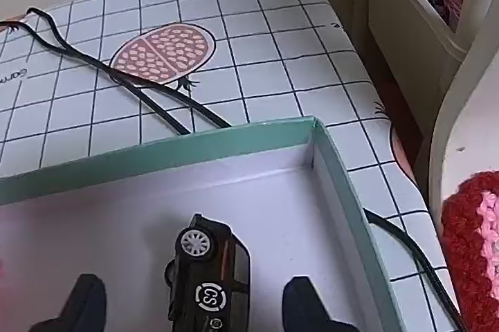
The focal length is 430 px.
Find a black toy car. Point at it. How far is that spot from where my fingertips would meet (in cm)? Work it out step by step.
Where the fingertips would meet: pixel (193, 290), depth ~ 12.9 cm
Black toy car: pixel (207, 277), depth ~ 13.8 cm
Ahead = object depth - fingertip depth = 13.8 - 12.9 = 0.9 cm
Right of the fingertips ~ 0.5 cm
Down from the fingertips ~ -0.2 cm
Distance = sqrt(ahead**2 + right**2 + down**2) = sqrt(0.9**2 + 0.5**2 + (-0.2)**2) = 1.0 cm
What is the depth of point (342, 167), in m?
0.156
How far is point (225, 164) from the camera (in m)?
0.188
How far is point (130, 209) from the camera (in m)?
0.193
